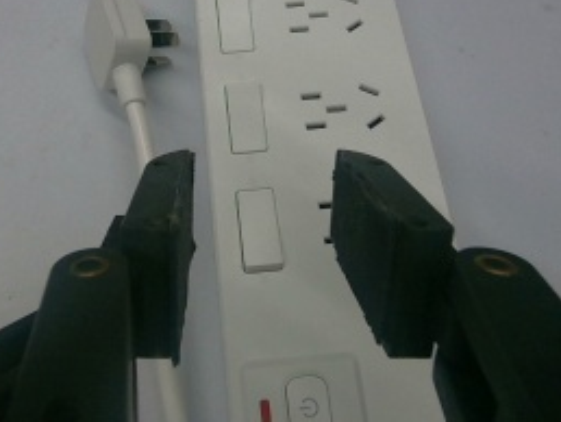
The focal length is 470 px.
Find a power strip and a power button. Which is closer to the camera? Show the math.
Power strip: at (309, 85), depth ≈ 18.8 cm
Power button: at (307, 388), depth ≈ 15.0 cm
Comparison: 15.0 < 18.8
Closer: power button
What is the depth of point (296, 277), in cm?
16.3
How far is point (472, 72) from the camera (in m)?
0.22
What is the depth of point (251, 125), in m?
0.18
